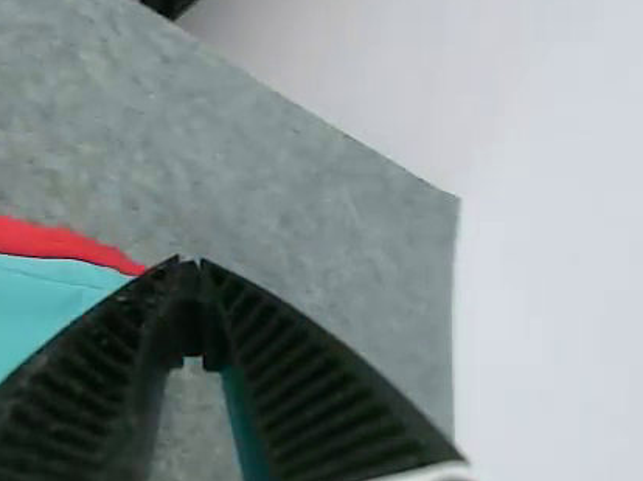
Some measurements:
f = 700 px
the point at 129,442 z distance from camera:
0.095 metres
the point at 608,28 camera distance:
0.598 metres
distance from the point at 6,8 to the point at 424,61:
0.460 metres
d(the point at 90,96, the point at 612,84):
0.409 metres
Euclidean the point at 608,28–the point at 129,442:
0.602 metres
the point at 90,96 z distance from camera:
0.394 metres
